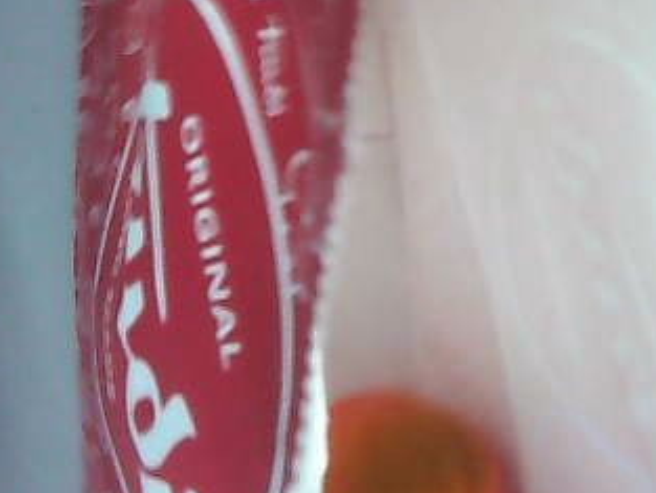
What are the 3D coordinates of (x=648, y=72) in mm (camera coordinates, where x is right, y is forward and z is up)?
(69, 199, 37)

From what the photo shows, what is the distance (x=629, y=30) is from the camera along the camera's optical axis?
0.197 metres

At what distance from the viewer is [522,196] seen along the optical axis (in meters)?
0.200

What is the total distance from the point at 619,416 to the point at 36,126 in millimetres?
218

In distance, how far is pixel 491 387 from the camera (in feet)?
0.653

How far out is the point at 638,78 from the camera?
0.199 meters

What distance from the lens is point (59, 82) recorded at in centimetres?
33.2

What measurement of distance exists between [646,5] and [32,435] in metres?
0.240

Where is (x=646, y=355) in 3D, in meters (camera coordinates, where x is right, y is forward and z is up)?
(0.069, 0.205, -0.024)

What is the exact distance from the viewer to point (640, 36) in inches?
7.78

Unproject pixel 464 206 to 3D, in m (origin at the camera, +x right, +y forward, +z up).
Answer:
(0.029, 0.198, 0.008)

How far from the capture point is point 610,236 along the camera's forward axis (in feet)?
0.666

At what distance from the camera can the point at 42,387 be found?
0.331m

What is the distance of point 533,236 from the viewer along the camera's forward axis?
0.202 m

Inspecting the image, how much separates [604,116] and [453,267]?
0.047 m
